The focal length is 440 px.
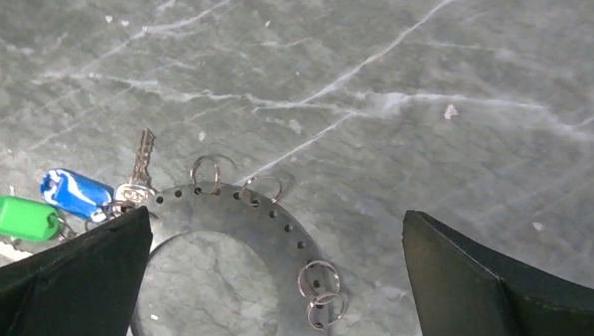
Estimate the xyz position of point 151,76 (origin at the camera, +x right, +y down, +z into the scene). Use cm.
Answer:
(-8.6, -5.4, 25.8)

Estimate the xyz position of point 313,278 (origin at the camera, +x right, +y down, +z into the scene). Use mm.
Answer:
(9, 61, 243)

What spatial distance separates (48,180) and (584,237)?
0.996ft

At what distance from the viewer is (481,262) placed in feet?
0.307

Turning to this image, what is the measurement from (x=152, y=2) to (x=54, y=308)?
21.7 centimetres

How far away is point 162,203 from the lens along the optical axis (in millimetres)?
252

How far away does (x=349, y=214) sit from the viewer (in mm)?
243

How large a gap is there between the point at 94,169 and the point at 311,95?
13.6cm

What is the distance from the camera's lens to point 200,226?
249mm

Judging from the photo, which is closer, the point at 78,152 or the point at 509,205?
the point at 509,205

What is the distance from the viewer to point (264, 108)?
25.0 cm

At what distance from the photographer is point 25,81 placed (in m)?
0.265

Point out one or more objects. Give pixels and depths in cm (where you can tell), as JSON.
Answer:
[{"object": "blue key", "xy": [76, 192], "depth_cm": 25.5}, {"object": "keyring", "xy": [319, 279]}]

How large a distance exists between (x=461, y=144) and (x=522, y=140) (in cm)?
3.2

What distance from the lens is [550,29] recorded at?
23.7 cm

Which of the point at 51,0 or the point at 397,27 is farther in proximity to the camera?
the point at 51,0

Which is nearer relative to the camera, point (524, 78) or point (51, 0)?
point (524, 78)

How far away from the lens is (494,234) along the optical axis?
23.5 cm
